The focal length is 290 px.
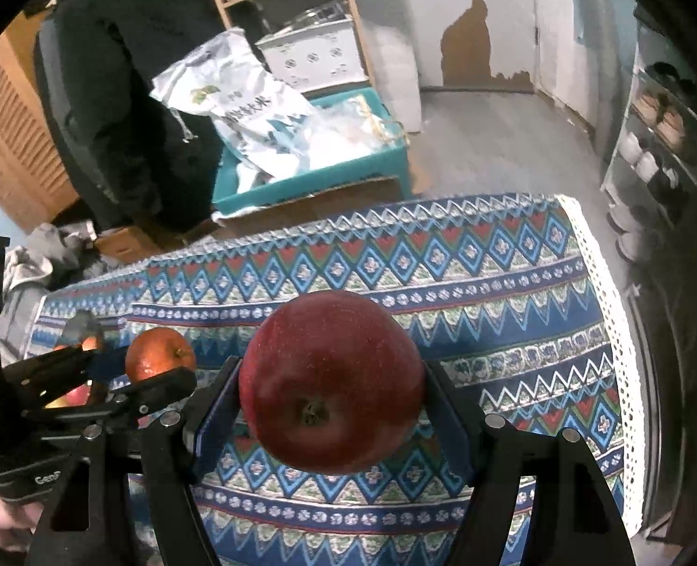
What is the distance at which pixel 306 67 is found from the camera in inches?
20.67

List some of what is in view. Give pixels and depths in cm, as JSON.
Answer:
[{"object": "glossy red apple", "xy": [332, 381], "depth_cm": 7.7}]

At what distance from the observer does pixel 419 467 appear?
20.0 cm

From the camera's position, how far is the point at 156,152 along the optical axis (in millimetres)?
516

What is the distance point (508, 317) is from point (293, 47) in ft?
2.173

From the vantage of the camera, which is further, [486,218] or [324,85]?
[324,85]

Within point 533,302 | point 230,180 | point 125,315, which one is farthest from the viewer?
point 230,180

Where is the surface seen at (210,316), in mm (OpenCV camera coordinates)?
(-165, 40, 317)

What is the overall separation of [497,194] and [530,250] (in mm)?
78

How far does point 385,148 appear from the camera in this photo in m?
0.430

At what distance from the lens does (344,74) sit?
54.6cm

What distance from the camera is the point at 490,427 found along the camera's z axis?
0.069 meters

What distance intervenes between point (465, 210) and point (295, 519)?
0.353 metres

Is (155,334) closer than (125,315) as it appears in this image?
Yes

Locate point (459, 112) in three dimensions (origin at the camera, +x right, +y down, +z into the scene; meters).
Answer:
(0.521, -0.788, 1.093)

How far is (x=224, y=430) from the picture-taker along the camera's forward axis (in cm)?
7.9

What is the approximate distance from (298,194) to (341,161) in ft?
0.302

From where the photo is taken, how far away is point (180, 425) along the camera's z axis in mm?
65
